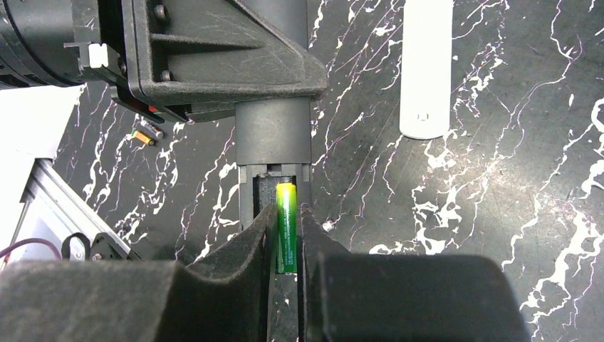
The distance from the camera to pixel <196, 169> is 0.423 m.
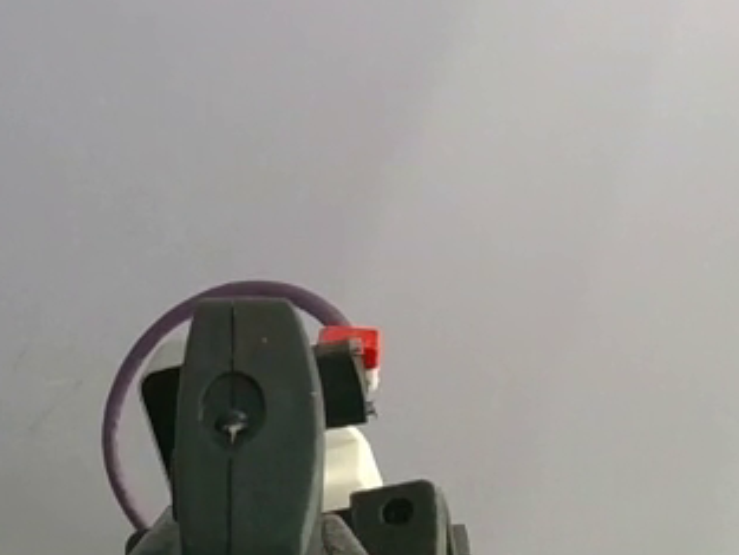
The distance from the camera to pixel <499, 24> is 0.697 m.
